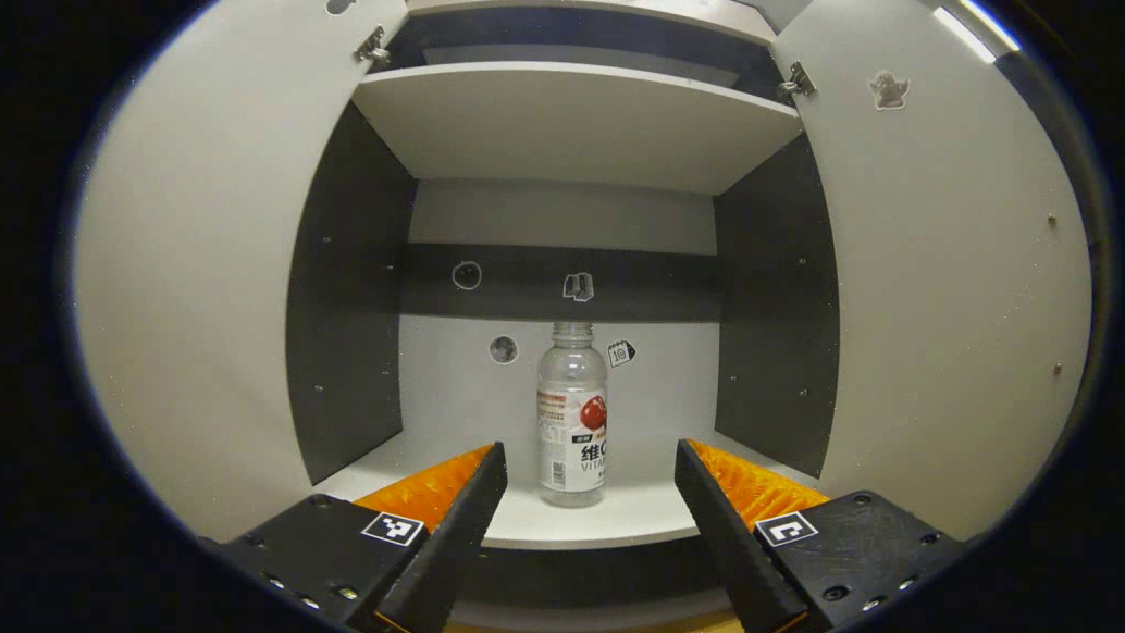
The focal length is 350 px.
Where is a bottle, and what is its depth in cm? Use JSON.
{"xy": [572, 417], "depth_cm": 25.8}
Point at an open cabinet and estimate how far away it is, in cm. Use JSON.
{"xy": [575, 124], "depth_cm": 33.7}
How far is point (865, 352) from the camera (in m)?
0.218
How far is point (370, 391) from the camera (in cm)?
33.4
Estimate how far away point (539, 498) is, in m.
0.278
